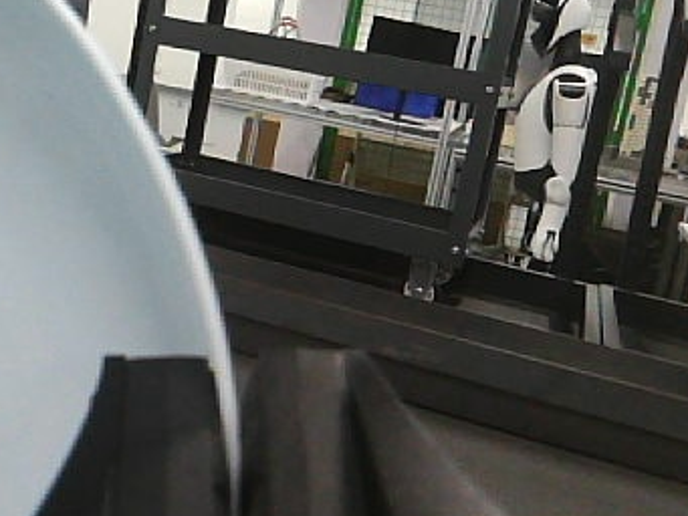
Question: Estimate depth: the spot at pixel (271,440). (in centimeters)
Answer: 9.8 centimeters

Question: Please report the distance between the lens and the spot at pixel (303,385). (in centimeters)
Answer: 10.5 centimeters

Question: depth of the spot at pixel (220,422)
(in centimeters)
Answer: 10.0 centimeters

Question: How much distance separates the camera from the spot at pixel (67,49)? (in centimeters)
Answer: 12.6 centimeters

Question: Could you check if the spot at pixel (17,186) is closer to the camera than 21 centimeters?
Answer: Yep

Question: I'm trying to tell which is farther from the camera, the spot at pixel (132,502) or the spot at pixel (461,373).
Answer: The spot at pixel (461,373)

